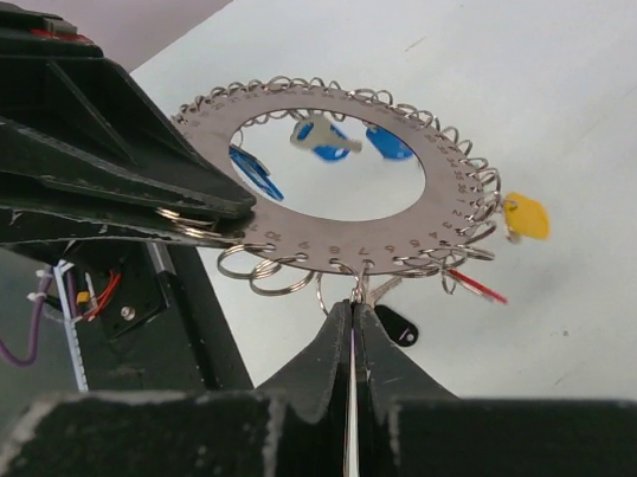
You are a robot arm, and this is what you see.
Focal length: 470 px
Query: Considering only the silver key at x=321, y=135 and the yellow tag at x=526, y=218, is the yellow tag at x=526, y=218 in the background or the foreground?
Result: The background
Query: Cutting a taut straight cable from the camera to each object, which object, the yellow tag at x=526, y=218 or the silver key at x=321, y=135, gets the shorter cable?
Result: The silver key
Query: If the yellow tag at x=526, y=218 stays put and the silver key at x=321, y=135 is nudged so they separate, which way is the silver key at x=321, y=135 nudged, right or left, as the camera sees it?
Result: Left
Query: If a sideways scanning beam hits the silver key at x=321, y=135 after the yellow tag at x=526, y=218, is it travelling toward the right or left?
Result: Left
